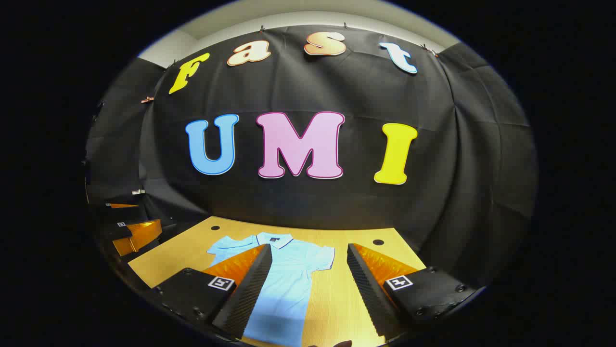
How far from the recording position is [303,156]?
61.6 centimetres

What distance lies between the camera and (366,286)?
0.076 meters

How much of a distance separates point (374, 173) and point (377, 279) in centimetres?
59.4

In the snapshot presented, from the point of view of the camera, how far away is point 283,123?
22.96 inches

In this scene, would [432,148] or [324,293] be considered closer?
[324,293]

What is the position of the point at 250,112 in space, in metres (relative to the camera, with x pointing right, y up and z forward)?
(-0.254, 0.321, 0.580)

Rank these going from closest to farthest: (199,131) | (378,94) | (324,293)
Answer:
(324,293) < (378,94) < (199,131)

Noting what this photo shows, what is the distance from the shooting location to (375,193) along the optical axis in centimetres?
63.9

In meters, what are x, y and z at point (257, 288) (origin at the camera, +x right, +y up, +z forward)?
(-0.040, -0.098, 0.085)

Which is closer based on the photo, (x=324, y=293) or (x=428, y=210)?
(x=324, y=293)

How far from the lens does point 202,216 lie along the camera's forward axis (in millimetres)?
768

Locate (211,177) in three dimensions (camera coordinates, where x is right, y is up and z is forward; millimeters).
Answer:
(-499, 1, 676)

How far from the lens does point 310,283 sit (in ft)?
1.203

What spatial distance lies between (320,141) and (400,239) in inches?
23.75

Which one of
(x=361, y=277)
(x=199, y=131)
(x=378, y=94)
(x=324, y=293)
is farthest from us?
(x=199, y=131)

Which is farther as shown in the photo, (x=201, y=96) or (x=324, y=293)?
(x=201, y=96)

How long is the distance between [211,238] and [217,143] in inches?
20.02

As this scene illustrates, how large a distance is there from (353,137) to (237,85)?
602mm

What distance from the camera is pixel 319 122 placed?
22.66 inches

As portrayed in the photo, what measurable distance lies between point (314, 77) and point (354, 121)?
276 millimetres

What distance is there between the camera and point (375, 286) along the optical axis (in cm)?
6.8

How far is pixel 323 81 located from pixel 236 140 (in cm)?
47.5

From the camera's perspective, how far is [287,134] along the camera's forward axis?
0.595m
